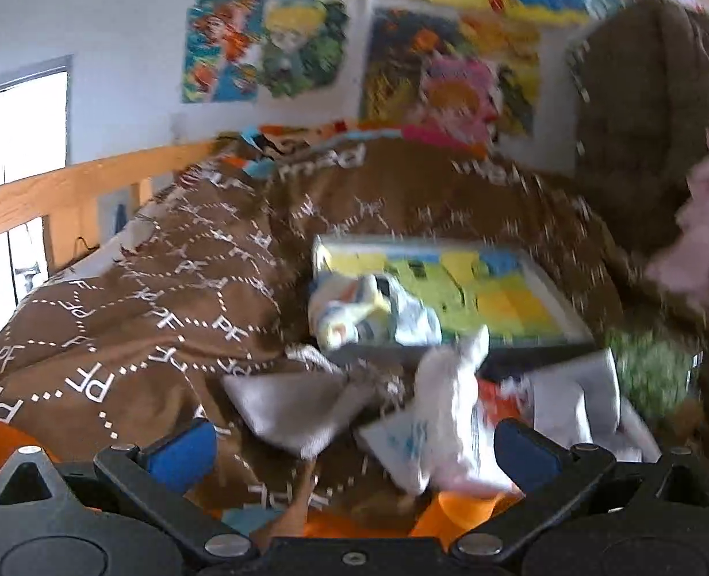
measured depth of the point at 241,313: 17 in
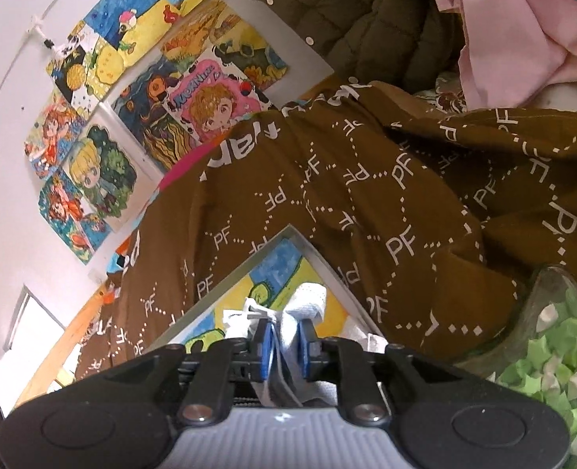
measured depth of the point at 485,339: 5 in
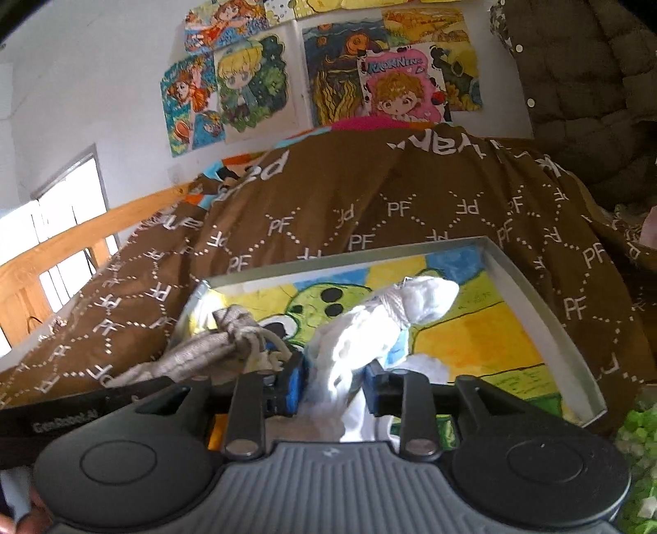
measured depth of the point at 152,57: 31 in
